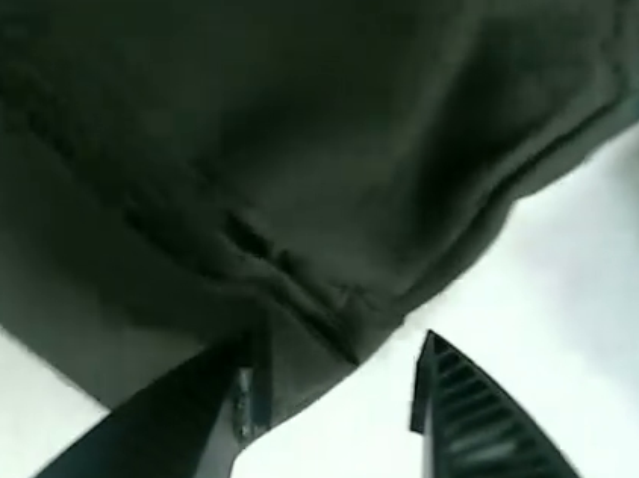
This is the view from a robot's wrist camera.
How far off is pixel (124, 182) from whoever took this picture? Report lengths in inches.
I'd estimate 4.6 inches.
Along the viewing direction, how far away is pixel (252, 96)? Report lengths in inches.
The camera is 4.4 inches from pixel (252, 96).
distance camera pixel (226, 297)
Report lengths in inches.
The depth is 4.9 inches.
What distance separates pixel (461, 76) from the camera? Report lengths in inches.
Estimated at 4.3 inches.
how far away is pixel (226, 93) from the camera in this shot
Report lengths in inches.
About 4.4 inches.
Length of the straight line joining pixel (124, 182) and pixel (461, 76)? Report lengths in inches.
Roughly 2.3 inches.
